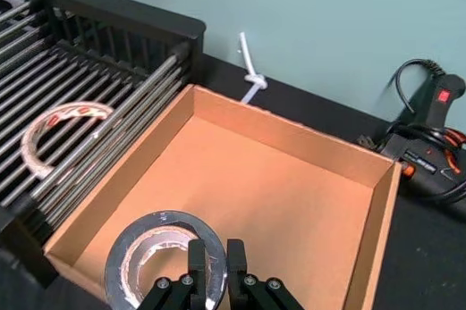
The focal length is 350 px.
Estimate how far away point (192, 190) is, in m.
0.308
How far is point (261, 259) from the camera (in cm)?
26.6
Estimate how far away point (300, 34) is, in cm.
37.0
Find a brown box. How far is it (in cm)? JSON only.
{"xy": [307, 197], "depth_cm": 30.4}
